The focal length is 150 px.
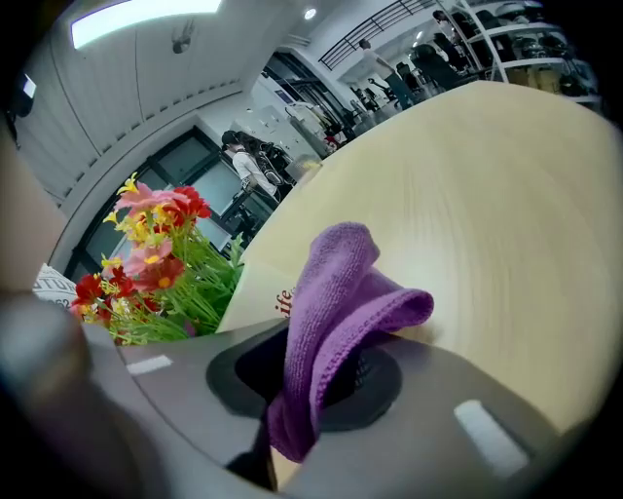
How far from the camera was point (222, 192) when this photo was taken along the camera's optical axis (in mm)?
2206

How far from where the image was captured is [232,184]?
2.312 meters

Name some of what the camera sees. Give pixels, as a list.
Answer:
- cloth (340,291)

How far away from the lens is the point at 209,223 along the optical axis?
2070 millimetres

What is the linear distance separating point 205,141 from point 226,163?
598 millimetres

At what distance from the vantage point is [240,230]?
2437 millimetres

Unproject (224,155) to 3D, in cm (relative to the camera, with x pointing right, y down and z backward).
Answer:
(-146.9, -160.7, -214.8)

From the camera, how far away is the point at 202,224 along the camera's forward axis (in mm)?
2008

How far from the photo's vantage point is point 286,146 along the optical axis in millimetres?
2026

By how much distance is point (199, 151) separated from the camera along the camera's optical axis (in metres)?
2.017

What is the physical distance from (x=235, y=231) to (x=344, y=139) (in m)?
3.456

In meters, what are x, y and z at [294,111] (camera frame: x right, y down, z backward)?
(-0.288, -2.900, -2.500)

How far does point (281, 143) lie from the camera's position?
1.976m
